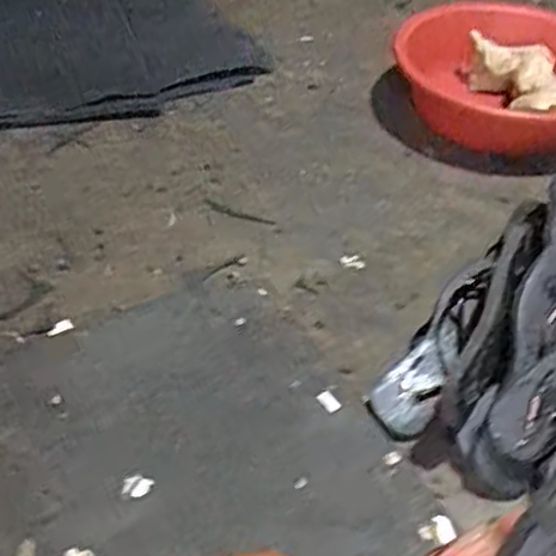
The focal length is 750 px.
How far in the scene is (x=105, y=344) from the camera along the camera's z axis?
31.90 inches

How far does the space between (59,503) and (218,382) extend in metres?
0.195

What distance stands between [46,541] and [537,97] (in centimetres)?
83.0

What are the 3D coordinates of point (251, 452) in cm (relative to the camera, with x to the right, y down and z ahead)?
(-2.5, 16.7, 71.9)

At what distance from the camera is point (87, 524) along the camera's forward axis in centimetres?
66.1

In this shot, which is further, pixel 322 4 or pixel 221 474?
pixel 322 4

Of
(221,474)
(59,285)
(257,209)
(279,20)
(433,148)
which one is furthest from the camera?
(279,20)

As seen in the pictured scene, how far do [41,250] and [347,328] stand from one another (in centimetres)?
37.5

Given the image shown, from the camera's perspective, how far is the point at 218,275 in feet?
2.974

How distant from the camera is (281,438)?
2.414 ft

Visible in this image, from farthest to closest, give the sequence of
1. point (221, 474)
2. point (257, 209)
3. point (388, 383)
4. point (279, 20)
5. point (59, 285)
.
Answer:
point (279, 20), point (257, 209), point (59, 285), point (388, 383), point (221, 474)

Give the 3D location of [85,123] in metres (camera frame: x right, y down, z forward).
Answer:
(-0.289, -0.231, 1.120)

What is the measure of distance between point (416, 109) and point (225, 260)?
40.6 centimetres

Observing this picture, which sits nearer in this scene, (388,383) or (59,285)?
(388,383)

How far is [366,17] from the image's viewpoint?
1.575 m

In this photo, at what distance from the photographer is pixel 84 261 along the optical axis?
906 millimetres

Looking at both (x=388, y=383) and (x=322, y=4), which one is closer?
(x=388, y=383)

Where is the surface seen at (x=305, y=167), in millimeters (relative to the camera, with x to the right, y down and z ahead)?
(40, -160, 1083)

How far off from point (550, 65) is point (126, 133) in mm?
661

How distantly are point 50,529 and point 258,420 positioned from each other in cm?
21.4

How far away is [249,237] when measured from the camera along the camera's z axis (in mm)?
960

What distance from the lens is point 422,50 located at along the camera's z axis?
123.2 centimetres

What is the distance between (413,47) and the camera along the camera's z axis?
1222mm
